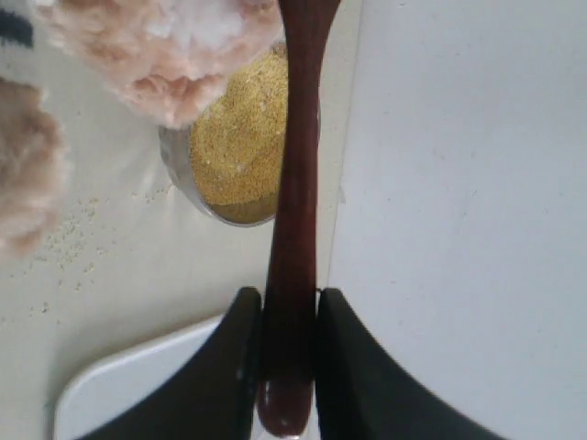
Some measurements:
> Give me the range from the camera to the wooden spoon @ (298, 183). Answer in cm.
11.0
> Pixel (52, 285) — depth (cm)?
30.1
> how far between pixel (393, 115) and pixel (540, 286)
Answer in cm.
22.4
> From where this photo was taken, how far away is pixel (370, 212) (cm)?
53.9
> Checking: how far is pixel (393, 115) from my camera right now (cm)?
49.6
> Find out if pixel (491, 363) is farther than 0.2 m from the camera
Yes
